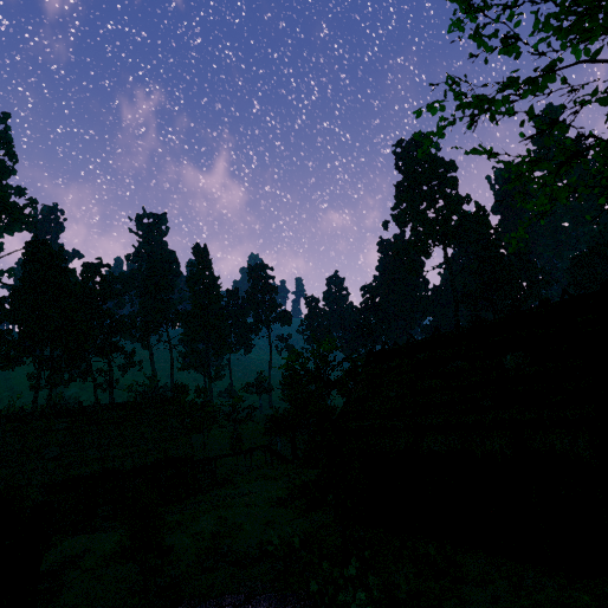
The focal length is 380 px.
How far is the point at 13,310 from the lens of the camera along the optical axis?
49.5 metres

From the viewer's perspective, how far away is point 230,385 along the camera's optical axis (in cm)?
7665

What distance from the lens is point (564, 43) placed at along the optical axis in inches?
226

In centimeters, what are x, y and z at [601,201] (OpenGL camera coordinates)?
(642, 219, -791)

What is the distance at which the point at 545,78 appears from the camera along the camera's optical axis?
6.90m

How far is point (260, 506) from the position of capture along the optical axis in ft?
74.9

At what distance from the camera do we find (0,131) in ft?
232

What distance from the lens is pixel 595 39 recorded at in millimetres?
5421

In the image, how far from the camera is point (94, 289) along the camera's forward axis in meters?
62.1

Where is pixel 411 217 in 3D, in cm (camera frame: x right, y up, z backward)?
(2175, 1741, -7557)

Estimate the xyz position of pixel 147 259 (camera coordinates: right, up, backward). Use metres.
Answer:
(-29.65, 8.35, -73.44)

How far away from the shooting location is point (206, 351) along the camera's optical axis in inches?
2786
